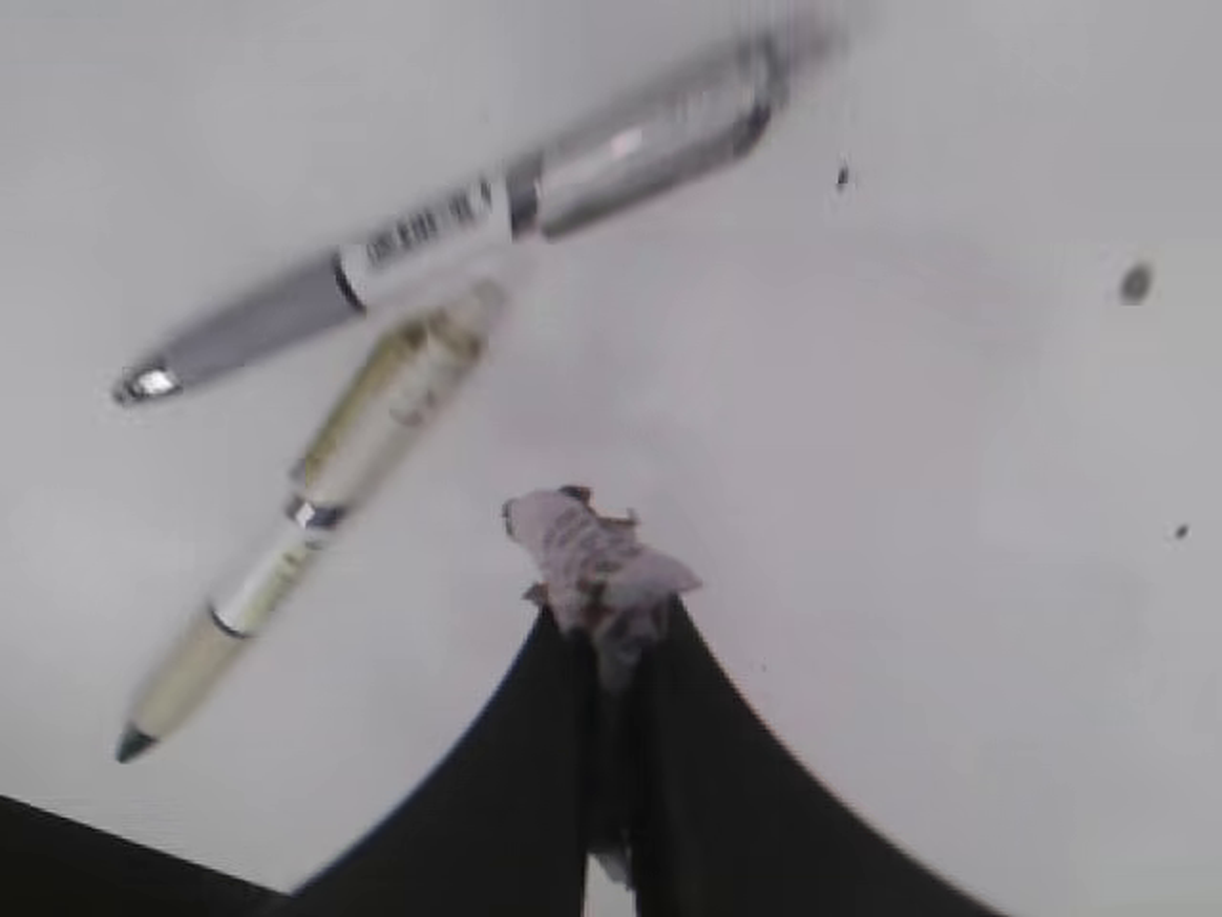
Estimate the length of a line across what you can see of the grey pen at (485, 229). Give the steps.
True size ~ 13.8 cm
Edge pixels: (155, 400), (789, 72)
Apparent size = sqrt((789 - 155)**2 + (400 - 72)**2) = 714 px
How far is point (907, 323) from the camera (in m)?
0.184
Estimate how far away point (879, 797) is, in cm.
23.9
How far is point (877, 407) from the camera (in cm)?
19.3
